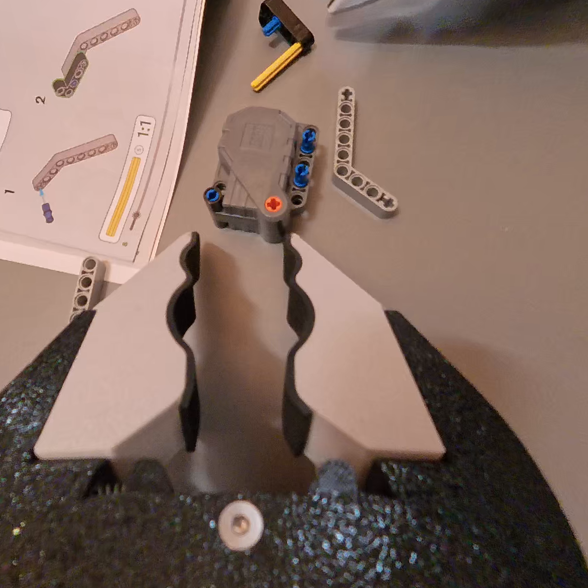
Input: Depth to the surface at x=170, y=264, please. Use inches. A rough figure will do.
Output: It's 4 inches away.
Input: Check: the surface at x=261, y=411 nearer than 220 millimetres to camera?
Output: Yes.
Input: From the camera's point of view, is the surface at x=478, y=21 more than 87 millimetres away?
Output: Yes.
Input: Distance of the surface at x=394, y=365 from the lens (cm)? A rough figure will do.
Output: Depth: 8 centimetres.
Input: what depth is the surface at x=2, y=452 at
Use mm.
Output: That's 57 millimetres.
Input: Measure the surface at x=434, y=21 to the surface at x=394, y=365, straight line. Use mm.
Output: Best guess: 190 millimetres.
